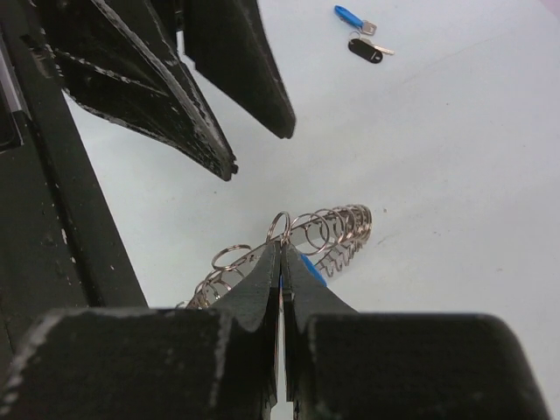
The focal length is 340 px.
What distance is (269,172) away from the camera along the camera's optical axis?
0.360 m

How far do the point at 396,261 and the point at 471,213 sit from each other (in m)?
0.109

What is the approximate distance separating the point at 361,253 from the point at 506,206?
0.608 feet

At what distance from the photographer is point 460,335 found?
0.033m

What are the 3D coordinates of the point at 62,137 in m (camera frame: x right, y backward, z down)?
(-0.229, -0.350, -0.077)

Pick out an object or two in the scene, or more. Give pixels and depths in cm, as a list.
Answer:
- loose blue key (347, 14): 45.9 cm

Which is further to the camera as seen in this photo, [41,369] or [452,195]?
[452,195]

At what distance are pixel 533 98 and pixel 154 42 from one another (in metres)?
0.517

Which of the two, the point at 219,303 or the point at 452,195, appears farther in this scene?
the point at 452,195

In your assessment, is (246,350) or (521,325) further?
(521,325)

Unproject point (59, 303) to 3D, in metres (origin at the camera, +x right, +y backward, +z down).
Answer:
(-0.189, -0.286, 0.077)

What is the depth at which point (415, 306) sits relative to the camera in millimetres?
325

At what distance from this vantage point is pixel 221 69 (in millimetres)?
157

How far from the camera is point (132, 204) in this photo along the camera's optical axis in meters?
0.329

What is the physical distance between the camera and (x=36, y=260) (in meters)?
0.296

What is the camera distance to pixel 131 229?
0.320 metres

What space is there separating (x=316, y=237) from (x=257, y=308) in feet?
0.835

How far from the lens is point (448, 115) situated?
42.3 centimetres
